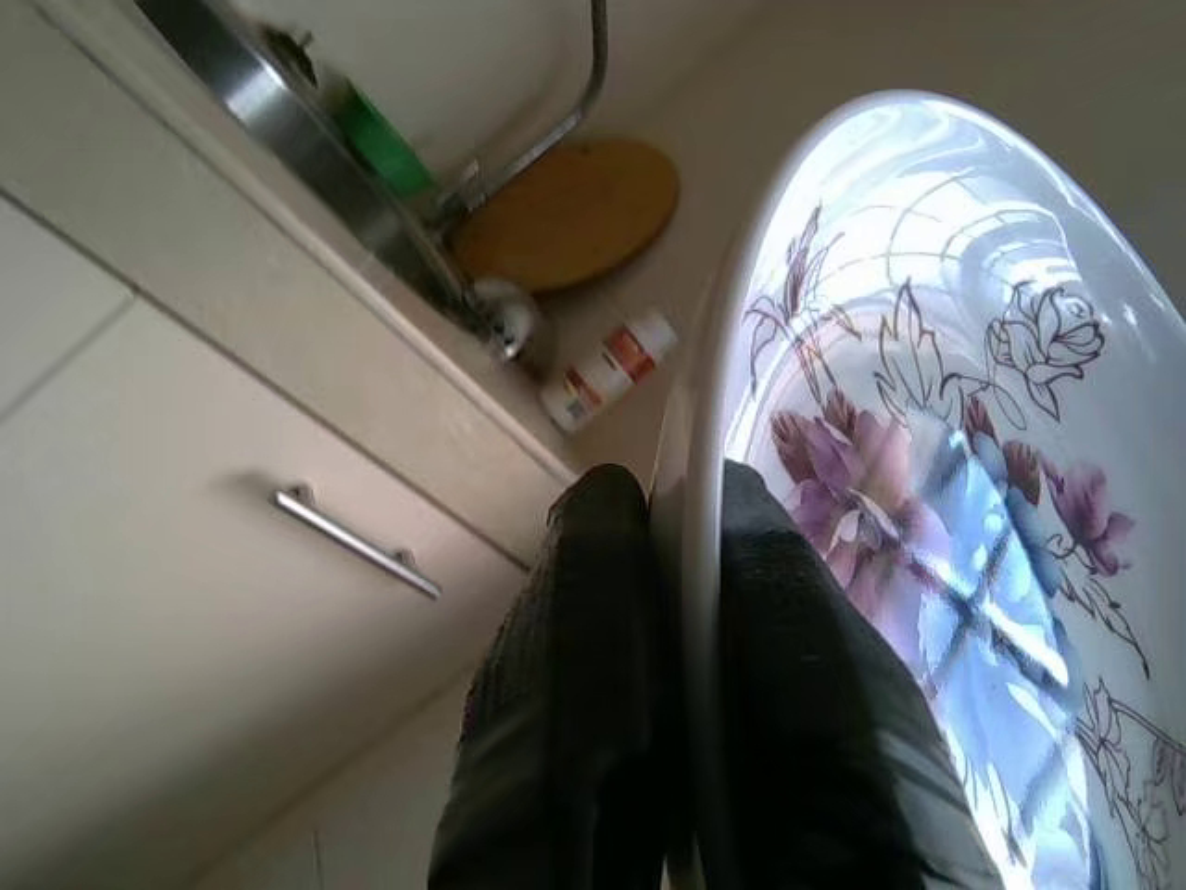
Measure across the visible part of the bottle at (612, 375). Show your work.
Actual span ≈ 4.6 cm
Edges: (595, 352), (625, 391)
Span in the image = √((625 - 595)² + (391 - 352)²) = 49 px
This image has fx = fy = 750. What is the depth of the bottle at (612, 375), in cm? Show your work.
Depth = focal length · actual span / span in the image = 750 · 4.6 / 49 = 70.4 cm
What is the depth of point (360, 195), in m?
0.807
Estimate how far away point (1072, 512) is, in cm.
17.4
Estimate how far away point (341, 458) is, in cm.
47.4
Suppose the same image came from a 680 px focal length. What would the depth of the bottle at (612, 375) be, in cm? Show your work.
Depth = focal length · actual span / span in the image = 680 · 4.6 / 49 = 63.8 cm
